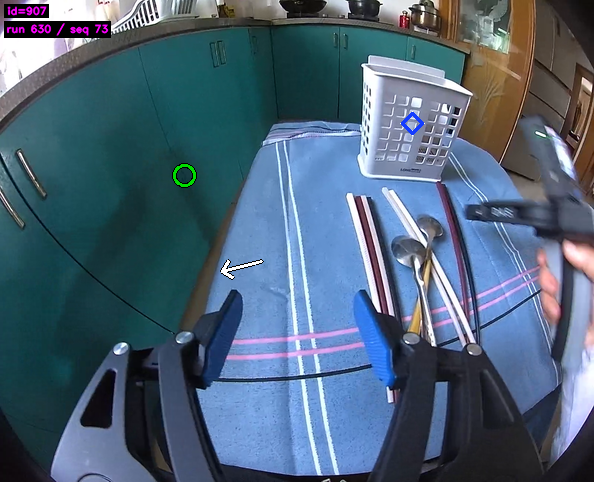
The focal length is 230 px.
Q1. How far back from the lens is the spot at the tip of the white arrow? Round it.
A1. 0.23 meters

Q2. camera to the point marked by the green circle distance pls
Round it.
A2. 0.60 meters

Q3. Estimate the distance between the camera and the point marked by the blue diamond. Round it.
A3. 0.24 meters

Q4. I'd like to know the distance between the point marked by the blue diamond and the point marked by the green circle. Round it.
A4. 0.60 meters

